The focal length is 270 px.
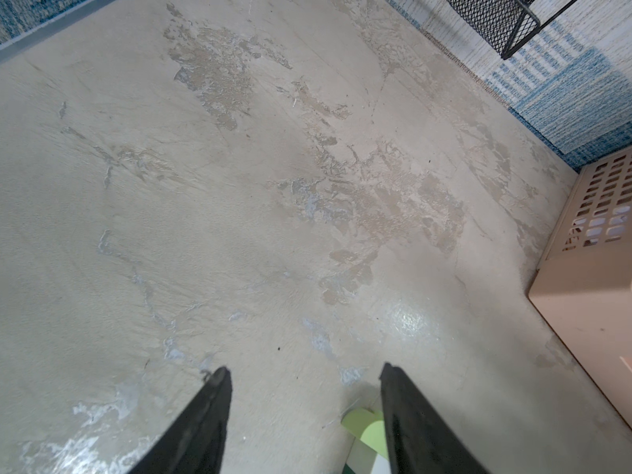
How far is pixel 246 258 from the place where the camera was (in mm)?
221

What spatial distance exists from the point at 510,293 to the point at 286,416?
0.938 feet

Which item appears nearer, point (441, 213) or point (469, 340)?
point (469, 340)

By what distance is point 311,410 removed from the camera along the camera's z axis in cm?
20.7

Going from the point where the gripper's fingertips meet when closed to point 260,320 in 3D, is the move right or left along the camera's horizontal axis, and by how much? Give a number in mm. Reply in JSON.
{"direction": "left", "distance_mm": 43}

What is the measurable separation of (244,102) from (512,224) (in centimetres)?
36.3

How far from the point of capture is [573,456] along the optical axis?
0.937 ft

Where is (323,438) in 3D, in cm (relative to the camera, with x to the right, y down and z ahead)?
(0.5, 14.3, 20.5)

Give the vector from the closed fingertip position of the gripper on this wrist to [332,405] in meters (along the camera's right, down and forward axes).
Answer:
(0.014, 0.077, 0.118)

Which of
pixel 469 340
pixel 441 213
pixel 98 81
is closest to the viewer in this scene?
pixel 98 81

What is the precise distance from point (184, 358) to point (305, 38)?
0.342m

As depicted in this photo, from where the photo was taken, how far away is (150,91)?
0.230m

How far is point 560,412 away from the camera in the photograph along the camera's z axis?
29.5cm

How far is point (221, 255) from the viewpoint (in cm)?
21.4

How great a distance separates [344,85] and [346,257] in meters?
0.199

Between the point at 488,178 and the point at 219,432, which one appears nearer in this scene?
the point at 219,432

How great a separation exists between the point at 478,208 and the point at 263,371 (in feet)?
1.024

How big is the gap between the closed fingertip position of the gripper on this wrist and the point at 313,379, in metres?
0.131

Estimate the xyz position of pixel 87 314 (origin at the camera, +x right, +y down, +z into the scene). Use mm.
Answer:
(-152, 48, 174)

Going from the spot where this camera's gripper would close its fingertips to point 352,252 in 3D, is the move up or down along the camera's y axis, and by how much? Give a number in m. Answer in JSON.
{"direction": "up", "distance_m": 0.034}

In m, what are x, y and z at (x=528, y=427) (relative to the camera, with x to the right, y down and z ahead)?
(0.214, 0.179, 0.276)

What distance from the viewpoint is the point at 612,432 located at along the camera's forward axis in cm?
31.4

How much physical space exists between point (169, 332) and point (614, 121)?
2.104ft

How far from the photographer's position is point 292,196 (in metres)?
0.251

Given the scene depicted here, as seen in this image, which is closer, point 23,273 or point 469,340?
point 23,273

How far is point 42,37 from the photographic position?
0.212m

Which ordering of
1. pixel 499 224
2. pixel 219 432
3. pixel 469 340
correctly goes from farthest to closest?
pixel 499 224 → pixel 469 340 → pixel 219 432
